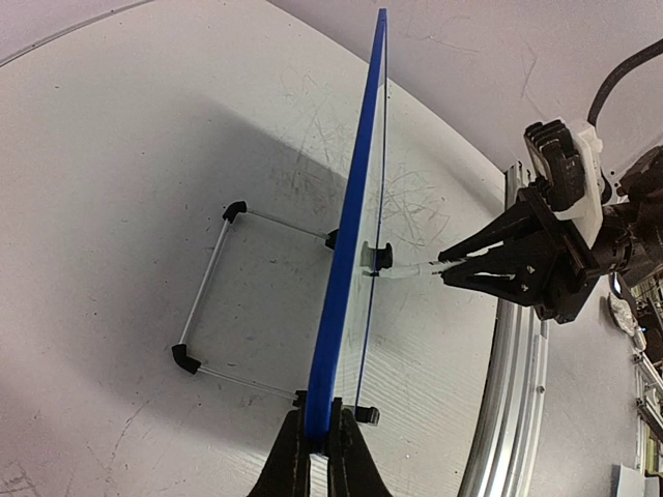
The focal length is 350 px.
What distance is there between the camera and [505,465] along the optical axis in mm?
299

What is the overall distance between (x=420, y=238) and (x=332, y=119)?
20.0 centimetres

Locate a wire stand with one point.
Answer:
(185, 359)

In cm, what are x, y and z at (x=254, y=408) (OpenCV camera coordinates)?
(-5.3, 12.8, 24.8)

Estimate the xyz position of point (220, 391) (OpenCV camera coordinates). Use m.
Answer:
(-0.078, 0.113, 0.243)

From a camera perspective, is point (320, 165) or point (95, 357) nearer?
point (95, 357)

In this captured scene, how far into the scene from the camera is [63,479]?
158mm

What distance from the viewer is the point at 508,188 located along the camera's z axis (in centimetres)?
61.3

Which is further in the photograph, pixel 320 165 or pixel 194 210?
pixel 320 165

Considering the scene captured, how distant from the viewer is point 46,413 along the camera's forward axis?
17.4cm

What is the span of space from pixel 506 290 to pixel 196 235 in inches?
10.24

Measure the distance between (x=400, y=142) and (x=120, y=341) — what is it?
45.3 cm

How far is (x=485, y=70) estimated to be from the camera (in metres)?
0.557

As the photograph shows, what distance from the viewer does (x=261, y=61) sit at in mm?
470

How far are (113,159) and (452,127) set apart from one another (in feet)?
1.909

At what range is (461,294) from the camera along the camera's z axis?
1.347 ft

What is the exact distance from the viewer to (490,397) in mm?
347

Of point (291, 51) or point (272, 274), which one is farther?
point (291, 51)
